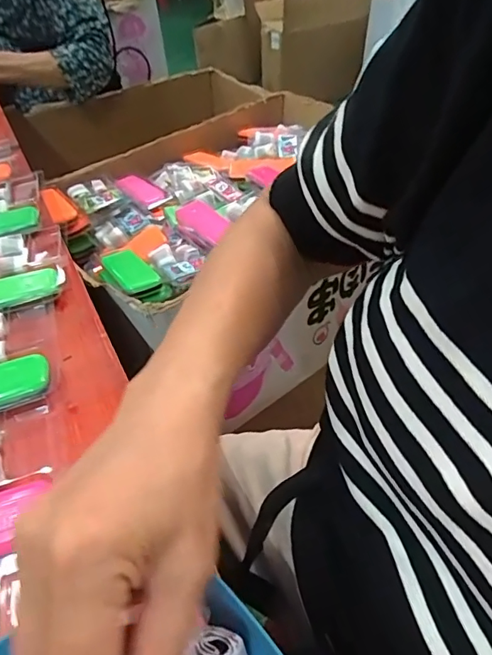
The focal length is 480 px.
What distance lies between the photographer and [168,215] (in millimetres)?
678

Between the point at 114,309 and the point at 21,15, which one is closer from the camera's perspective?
the point at 114,309

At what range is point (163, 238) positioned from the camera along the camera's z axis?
667 mm

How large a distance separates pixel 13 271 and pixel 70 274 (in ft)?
0.186

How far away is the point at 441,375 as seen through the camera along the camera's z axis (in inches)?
8.57

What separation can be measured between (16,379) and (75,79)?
2.404 ft

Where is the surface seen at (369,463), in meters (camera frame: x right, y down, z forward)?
(0.068, 0.075, 0.264)

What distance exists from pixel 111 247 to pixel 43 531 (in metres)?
0.541

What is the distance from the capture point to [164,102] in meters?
1.132

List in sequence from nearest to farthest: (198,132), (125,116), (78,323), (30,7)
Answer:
1. (78,323)
2. (198,132)
3. (30,7)
4. (125,116)

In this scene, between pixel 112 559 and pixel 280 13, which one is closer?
pixel 112 559

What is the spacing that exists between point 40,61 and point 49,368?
2.302ft

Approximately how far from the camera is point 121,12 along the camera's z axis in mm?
1451

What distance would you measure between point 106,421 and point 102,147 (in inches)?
35.97

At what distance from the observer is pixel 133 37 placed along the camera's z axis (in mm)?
1583

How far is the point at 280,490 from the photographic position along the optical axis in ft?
1.103

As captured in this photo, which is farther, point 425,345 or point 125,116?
point 125,116

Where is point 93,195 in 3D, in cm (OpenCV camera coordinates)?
(-21.0, -17.9, 67.5)

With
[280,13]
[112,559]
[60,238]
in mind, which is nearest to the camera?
[112,559]

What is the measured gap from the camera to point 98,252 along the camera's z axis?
67.6cm

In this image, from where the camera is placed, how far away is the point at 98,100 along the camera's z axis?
1013mm

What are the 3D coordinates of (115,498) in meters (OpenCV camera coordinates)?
(-0.043, 0.057, 0.153)

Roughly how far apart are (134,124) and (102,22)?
0.227m
